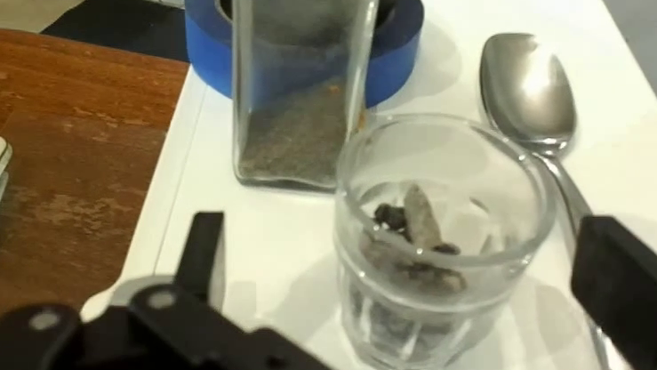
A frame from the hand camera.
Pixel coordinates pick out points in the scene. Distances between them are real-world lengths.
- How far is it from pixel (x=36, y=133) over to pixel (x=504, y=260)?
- 19 in.
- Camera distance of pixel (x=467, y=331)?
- 7 in.
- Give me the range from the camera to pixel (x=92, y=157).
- 21 in.
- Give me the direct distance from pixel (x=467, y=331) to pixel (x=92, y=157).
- 17 in.
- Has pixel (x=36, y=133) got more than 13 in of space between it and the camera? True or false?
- True.
